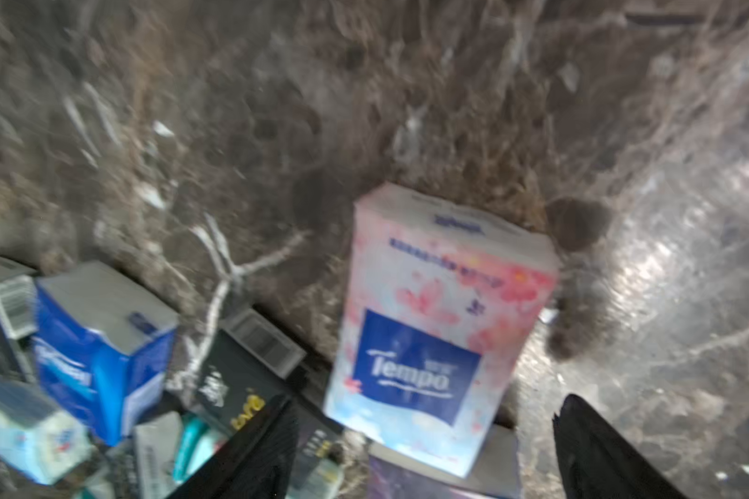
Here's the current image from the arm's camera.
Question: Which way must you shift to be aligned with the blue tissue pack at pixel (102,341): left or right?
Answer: left

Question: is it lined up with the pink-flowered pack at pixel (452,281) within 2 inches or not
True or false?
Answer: true

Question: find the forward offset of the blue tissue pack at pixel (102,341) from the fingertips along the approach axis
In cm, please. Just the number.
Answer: 3.6

